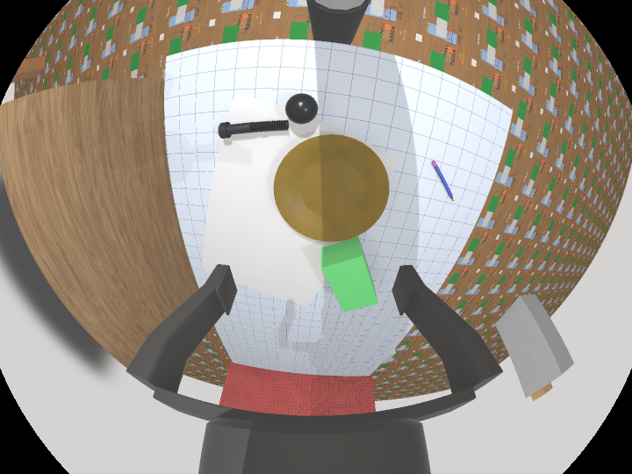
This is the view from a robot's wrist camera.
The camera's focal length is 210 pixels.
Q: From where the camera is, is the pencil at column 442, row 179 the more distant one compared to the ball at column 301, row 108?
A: Yes.
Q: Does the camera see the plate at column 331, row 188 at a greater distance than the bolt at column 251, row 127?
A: Yes.
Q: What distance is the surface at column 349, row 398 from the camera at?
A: 689 mm.
